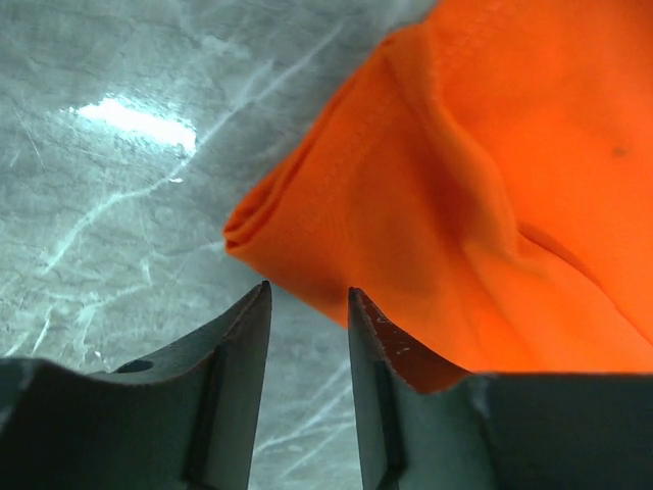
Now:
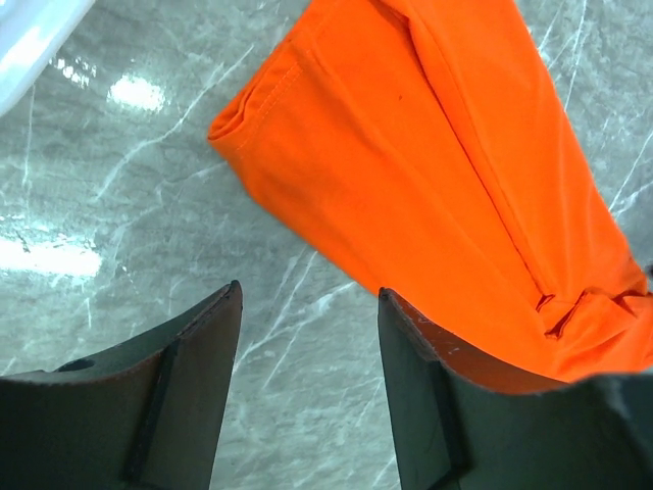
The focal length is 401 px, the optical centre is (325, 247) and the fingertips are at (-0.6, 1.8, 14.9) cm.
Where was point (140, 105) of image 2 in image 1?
[109, 133]
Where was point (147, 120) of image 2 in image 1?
[122, 160]
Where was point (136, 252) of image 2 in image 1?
[113, 337]
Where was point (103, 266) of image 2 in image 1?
[67, 349]
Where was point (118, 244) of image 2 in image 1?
[87, 326]
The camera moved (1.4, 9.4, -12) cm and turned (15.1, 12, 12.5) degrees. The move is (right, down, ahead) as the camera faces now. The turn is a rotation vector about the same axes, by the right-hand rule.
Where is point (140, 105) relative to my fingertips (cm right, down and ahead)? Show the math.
Match in image 1: (109, 133)
Lens distortion: small
With the camera's turn undone = (109, 133) rotated by (-15.1, -12, -12.5) degrees = (-18, 297)
Disparity in y = 297 - 105 = 192 px
Pixels from centre = 297 - 247 = 50 px
Depth = (focal length * move down - pixels from centre * move ahead) / disparity = (401 * 9.4 - 50 * (-12)) / 192 = (3769.4 - (-600)) / 192 = 4369.4 / 192 = 22.8 cm
Right of the camera ~ -10.6 cm
Down from the camera ~ -8.2 cm
Offset = (right, down, depth) - fingertips = (-10.6, -8.2, 22.8) - (-0.6, 1.8, 14.9) = (-10.0, -10.0, 7.9) cm
If I closed now, would that point be between the fingertips? no
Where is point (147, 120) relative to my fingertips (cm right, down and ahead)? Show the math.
Match in image 1: (122, 160)
Lens distortion: small
With the camera's turn undone = (122, 160) rotated by (-15.1, -12, -12.5) degrees = (0, 324)
Disparity in y = 324 - 120 = 204 px
Pixels from centre = 324 - 247 = 77 px
Depth = (focal length * move down - pixels from centre * move ahead) / disparity = (401 * 9.4 - 77 * (-12)) / 204 = (3769.4 - (-924)) / 204 = 4693.4 / 204 = 23.0 cm
Right of the camera = (x - centre x) * depth / focal length = (147 - 325) * 23.0 / 401 = -10.2 cm
Down from the camera = (y - centre y) * depth / focal length = (120 - 247) * 23.0 / 401 = -7.3 cm
Offset = (right, down, depth) - fingertips = (-10.2, -7.3, 23.0) - (-0.6, 1.8, 14.9) = (-9.6, -9.1, 8.1) cm
If I closed now, would that point be between the fingertips? no
